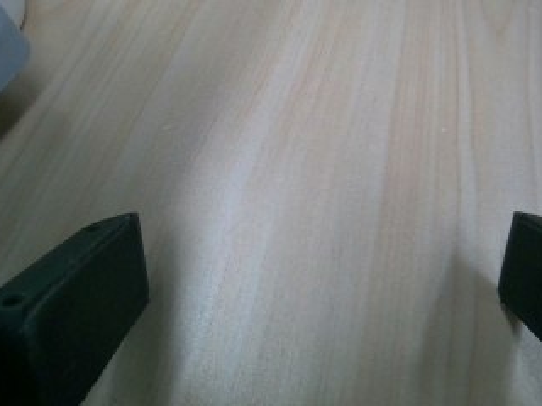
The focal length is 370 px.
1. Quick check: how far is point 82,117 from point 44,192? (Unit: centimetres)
2.9
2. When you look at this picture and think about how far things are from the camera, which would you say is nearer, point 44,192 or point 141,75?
point 44,192
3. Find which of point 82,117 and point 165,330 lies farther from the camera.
point 82,117
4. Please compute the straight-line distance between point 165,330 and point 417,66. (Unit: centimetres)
12.4
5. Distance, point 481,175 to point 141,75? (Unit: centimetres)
12.2
